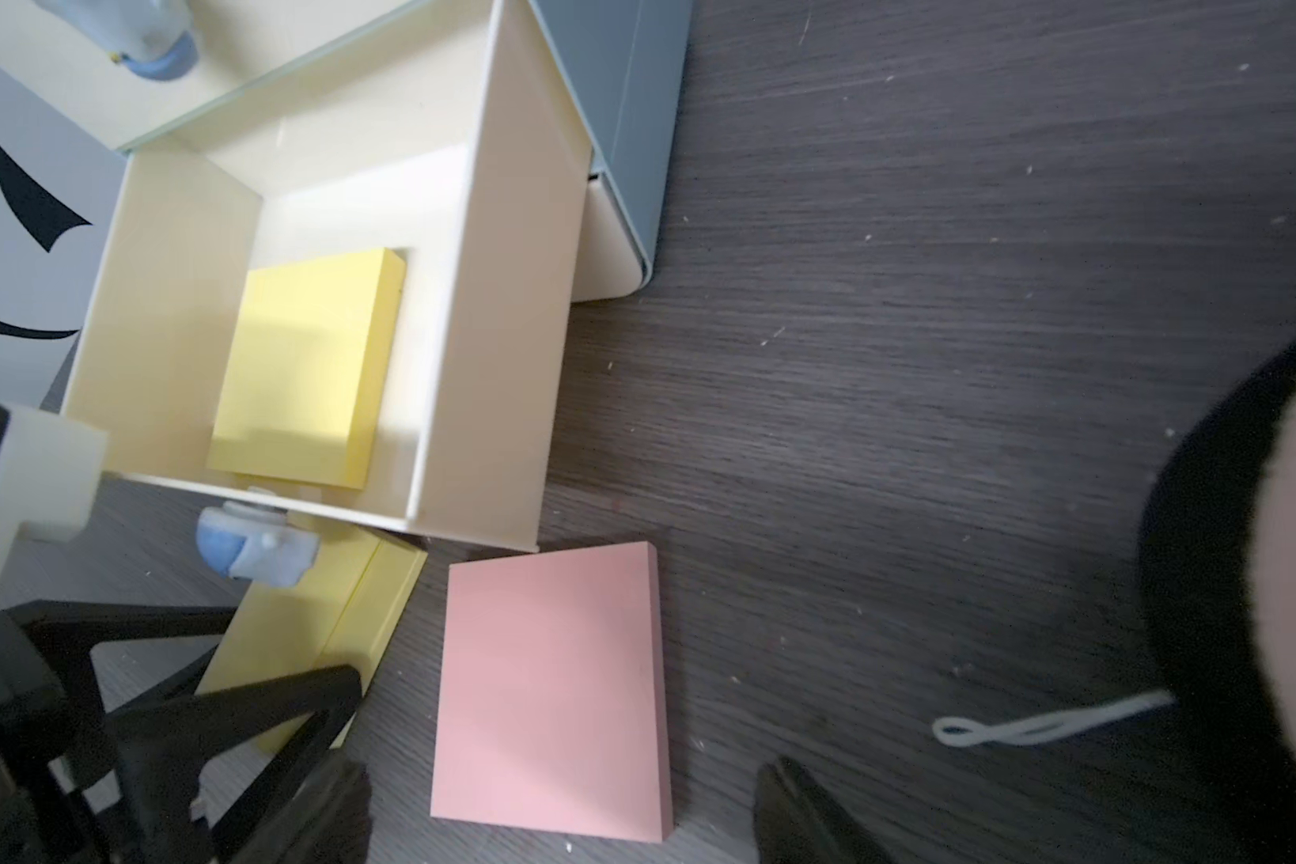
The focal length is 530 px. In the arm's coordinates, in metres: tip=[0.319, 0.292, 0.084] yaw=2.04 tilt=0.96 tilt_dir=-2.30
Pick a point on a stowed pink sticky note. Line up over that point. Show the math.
Stowed pink sticky note: pixel (548, 723)
Where the gripper would land: (685, 761)
Gap right in the picture ≈ -0.039 m
Gap up in the picture ≈ 0.010 m
Picture right, in the arm's axes = (cos(yaw), sin(yaw)) = (cos(2.04), sin(2.04)) = (-0.452, 0.892)
Picture up, in the arm's axes = (-sin(yaw), cos(yaw)) = (-0.892, -0.452)
Move = gap right × picture right + gap up × picture up = -0.039 × (-0.452, 0.892) + 0.010 × (-0.892, -0.452) = (0.009, -0.039) m
New position = tip + move = (0.319, 0.292) + (0.009, -0.039) = (0.328, 0.253) m
Distance to move = √(0.009² + (-0.039)²) = 0.040 m
Already lined up (within 0.02 m)? 0.040 ≥ 0.02, so no
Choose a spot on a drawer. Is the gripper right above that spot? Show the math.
Drawer: pixel (417, 146)
Where the gripper would land: (685, 761)
Gap right in the picture ≈ -0.059 m
Gap up in the picture ≈ 0.182 m
Picture right, in the arm's axes = (cos(yaw), sin(yaw)) = (cos(2.04), sin(2.04)) = (-0.452, 0.892)
Picture up, in the arm's axes = (-sin(yaw), cos(yaw)) = (-0.892, -0.452)
Move = gap right × picture right + gap up × picture up = -0.059 × (-0.452, 0.892) + 0.182 × (-0.892, -0.452) = (-0.136, -0.135) m
New position = tip + move = (0.319, 0.292) + (-0.136, -0.135) = (0.183, 0.157) m
Distance to move = √((-0.136)² + (-0.135)²) = 0.192 m
Lined up (within 0.02 m)? 0.192 ≥ 0.02, so no
